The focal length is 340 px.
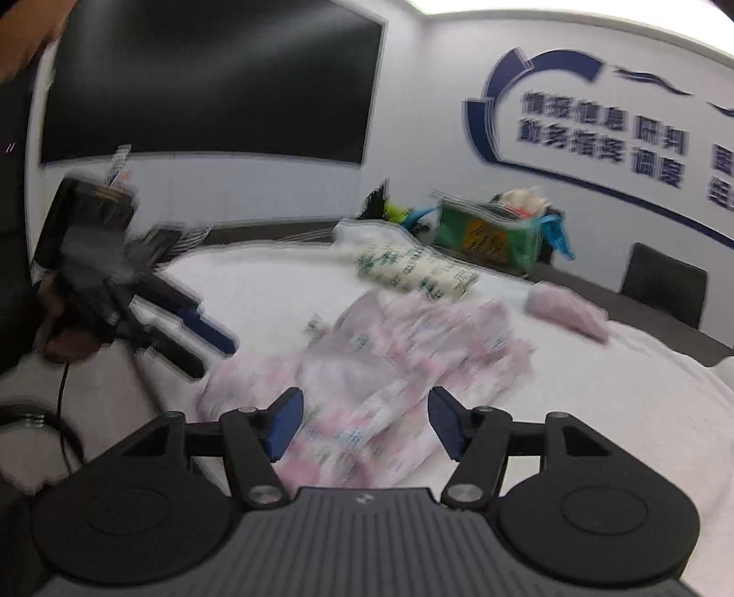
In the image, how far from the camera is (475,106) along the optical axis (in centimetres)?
259.8

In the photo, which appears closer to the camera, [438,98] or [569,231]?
[569,231]

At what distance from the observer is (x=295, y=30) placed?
6.047 ft

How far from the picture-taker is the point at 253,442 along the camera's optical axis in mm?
80

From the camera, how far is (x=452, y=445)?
10.7 cm

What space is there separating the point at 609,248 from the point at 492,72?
1.844 metres

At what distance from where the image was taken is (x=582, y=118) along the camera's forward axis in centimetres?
200.5

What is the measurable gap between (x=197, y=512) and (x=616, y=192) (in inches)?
114.81

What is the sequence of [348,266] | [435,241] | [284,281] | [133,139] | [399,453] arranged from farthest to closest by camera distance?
[133,139] → [435,241] → [348,266] → [284,281] → [399,453]

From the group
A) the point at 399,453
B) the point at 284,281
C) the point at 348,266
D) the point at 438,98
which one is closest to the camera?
the point at 399,453

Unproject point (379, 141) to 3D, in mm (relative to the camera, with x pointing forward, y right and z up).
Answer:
(2897, 114, 1586)

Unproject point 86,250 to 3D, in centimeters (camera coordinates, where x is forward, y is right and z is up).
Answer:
(21.2, -23.4, 5.2)

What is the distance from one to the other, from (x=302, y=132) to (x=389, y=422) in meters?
2.593

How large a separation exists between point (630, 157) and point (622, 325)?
2.296 metres

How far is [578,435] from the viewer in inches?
3.06

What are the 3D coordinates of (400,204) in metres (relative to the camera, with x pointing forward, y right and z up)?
(3.146, 0.318, 1.033)

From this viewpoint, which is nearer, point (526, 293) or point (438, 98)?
point (526, 293)

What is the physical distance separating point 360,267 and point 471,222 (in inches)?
16.13

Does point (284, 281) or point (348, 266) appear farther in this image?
point (348, 266)

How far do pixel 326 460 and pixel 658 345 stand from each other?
67.0 centimetres

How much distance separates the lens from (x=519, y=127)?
94.55 inches

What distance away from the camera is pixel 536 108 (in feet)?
7.364

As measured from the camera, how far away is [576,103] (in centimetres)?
199.1
